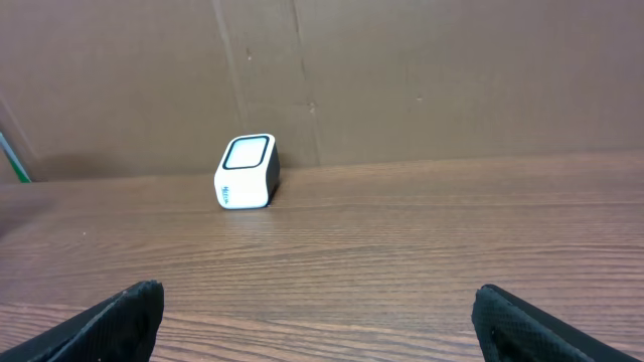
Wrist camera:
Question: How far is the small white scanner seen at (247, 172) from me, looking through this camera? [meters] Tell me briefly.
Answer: I'd say 0.520 metres.

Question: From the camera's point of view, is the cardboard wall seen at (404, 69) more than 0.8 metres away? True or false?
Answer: false

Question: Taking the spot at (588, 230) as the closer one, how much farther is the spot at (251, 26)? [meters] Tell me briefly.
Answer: Just about 0.201 metres.

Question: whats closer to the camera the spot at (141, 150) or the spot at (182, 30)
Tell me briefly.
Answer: The spot at (182, 30) is in front.

